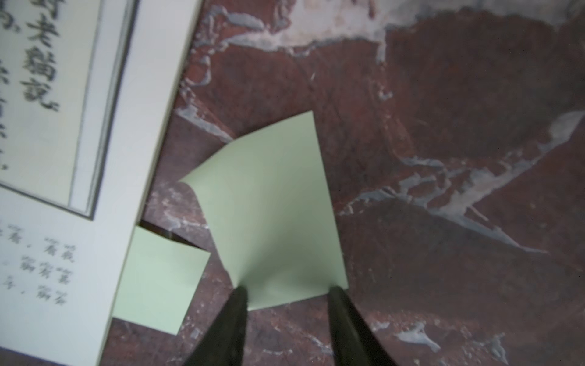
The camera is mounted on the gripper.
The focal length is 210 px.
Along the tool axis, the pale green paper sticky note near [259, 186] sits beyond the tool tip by 0.7 centimetres.
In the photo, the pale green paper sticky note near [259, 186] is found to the left of the gripper.
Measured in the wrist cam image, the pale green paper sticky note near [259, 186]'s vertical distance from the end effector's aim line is 5.0 centimetres up.
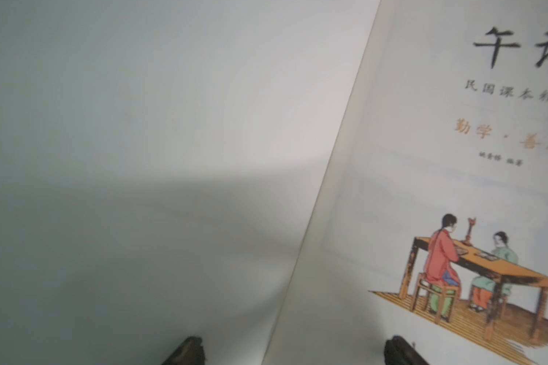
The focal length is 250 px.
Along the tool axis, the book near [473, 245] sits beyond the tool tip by 2.5 centimetres.
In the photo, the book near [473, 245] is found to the right of the gripper.
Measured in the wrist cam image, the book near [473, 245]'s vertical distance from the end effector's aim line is 2.6 centimetres up.
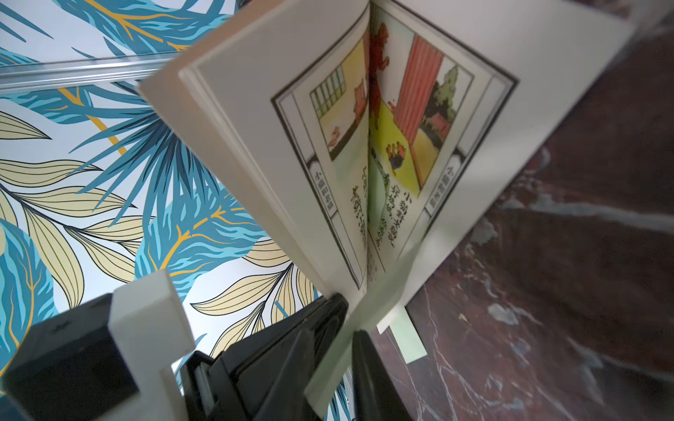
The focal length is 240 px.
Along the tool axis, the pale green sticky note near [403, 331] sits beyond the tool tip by 6.6 centimetres.
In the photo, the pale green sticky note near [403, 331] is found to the right of the gripper.
